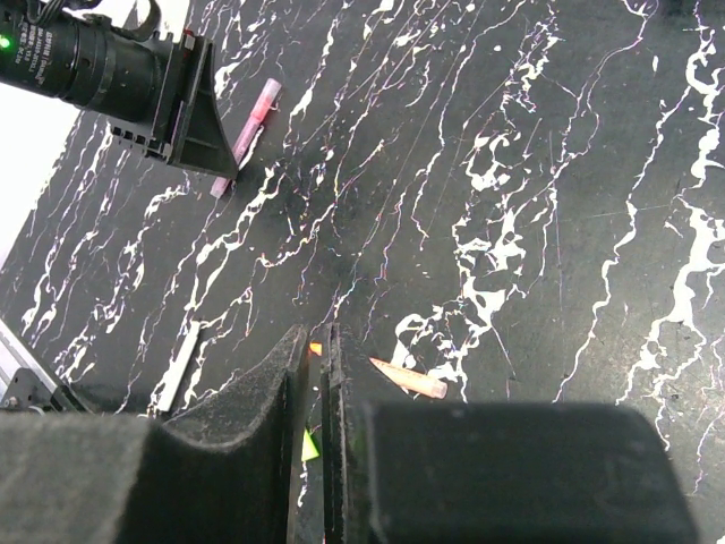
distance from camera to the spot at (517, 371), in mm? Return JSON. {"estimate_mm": 285}
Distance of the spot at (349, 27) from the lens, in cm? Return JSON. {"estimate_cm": 43.2}
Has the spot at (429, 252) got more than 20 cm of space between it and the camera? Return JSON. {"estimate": true}
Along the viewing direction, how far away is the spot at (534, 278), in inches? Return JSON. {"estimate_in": 11.6}
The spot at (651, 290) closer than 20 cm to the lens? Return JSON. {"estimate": false}
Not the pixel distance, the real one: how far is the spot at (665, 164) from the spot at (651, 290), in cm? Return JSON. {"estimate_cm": 7.3}
